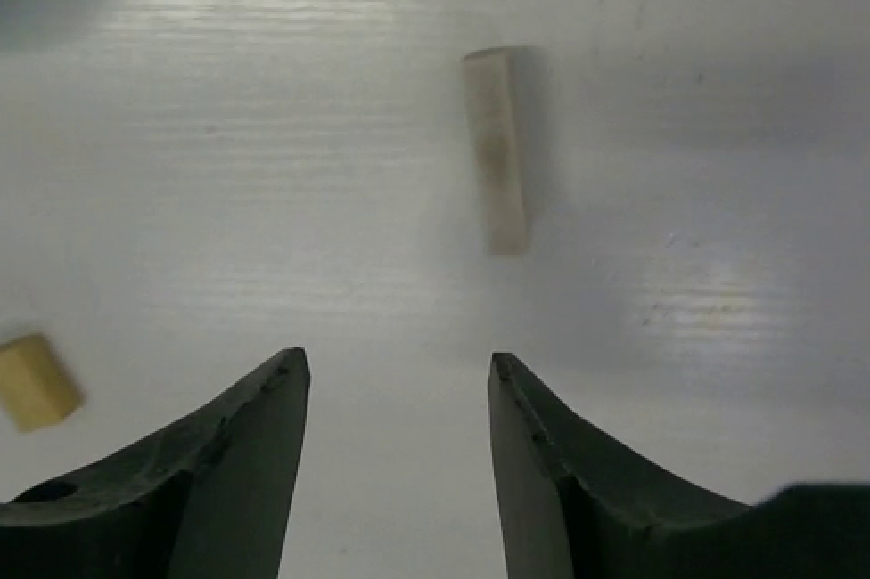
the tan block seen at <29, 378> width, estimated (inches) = 1.1
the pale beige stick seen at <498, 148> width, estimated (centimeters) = 1.2
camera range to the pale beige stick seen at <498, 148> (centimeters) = 18.6
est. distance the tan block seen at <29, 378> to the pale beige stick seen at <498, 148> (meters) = 0.187
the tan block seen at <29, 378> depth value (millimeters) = 250
